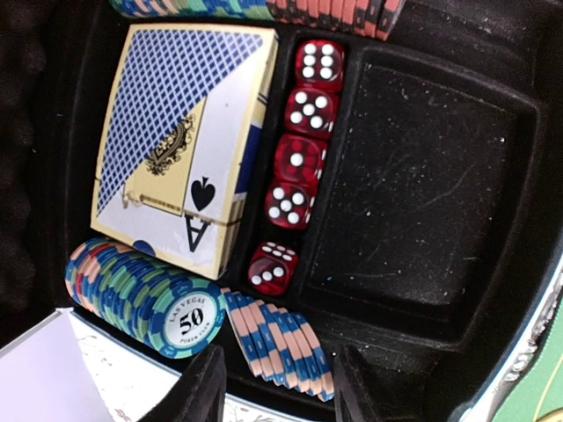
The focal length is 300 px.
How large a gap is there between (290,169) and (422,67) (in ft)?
0.19

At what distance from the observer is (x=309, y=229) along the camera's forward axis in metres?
0.11

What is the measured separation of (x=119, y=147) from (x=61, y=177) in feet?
0.11

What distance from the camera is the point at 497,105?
0.293ft

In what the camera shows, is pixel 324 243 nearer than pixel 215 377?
No

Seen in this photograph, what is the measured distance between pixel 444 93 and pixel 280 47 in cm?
6.3

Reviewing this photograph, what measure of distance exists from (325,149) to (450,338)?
0.296 feet

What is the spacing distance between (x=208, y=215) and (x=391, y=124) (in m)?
0.07

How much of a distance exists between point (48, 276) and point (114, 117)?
3.46 inches

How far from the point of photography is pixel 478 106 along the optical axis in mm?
93

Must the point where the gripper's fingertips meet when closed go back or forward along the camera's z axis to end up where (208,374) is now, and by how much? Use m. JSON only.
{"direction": "back", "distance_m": 0.019}

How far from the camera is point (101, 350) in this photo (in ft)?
0.59

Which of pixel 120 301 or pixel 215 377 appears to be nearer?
pixel 215 377

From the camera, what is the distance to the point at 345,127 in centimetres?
9.8

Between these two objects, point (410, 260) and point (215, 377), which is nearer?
point (215, 377)

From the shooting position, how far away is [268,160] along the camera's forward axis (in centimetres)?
10.8

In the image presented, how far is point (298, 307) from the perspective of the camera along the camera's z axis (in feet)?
0.36

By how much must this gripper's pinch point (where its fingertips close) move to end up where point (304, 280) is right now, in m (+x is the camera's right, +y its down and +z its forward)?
(0.009, -0.025, 0.015)

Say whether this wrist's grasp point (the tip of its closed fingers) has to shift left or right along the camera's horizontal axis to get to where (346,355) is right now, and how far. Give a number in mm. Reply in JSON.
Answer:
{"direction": "right", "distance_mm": 20}

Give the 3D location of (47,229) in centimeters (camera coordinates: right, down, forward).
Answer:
(-10.9, 1.0, 11.2)

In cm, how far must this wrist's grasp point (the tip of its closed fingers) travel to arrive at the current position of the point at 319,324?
3.3

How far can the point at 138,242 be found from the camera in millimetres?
109

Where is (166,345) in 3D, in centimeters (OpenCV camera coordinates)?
(-4.6, 5.7, 10.9)

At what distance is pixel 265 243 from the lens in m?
0.12

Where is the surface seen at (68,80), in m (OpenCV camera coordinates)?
(-0.088, -0.053, 0.096)
